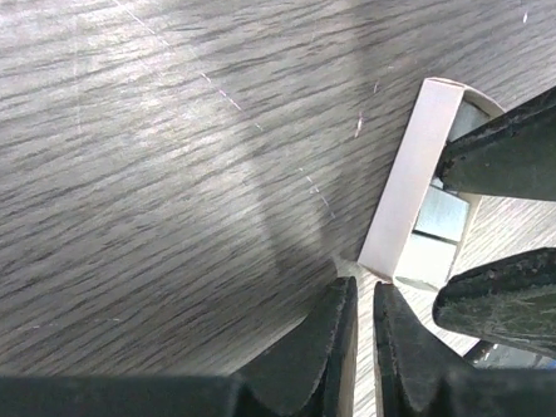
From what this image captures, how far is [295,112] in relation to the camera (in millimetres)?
121

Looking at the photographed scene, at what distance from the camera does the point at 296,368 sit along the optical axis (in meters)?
0.086

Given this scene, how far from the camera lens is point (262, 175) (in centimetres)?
12.0

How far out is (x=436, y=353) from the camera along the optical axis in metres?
0.089

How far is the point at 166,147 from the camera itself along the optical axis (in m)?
0.105

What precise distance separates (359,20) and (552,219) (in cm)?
15.5

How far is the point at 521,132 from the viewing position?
127 mm

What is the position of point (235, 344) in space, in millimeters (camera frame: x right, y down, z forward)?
(-10, 32, 131)

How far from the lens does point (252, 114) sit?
0.114 meters

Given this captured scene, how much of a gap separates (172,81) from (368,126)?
2.10 inches

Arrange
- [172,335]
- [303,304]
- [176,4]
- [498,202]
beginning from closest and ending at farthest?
[176,4], [172,335], [303,304], [498,202]

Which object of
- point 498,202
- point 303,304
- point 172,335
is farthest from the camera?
point 498,202

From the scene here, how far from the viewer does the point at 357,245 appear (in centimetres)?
14.7

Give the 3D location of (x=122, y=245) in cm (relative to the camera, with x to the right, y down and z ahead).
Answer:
(-2.8, 0.7, 10.6)

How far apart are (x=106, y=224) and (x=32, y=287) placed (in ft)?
0.051

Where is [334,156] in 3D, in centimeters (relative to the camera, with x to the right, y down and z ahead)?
(1.4, -1.3, 13.2)

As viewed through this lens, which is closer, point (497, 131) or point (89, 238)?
point (89, 238)

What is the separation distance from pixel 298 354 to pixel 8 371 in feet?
0.163

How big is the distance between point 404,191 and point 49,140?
0.276 ft

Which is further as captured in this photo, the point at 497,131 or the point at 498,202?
the point at 498,202

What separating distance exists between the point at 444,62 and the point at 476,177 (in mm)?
34

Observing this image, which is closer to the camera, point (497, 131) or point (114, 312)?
point (114, 312)

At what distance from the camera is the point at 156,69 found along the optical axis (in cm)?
10.0
